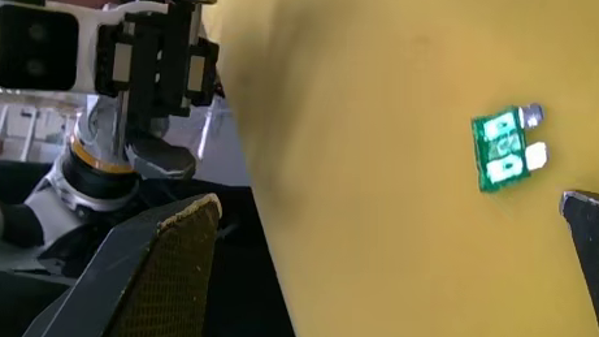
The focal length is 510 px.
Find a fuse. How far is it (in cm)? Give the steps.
Position in the image: (507, 160)
Opposite edges: (506, 110), (516, 182)
Span in pixels = √((516 - 506)² + (182 - 110)²) = 73 px
True span ≈ 1.9 cm
Distance = focal length · true span / span in pixels = 510 · 1.9 / 73 = 13.3 cm
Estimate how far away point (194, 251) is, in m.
0.09
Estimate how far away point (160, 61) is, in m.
0.27
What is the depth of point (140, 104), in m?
0.26
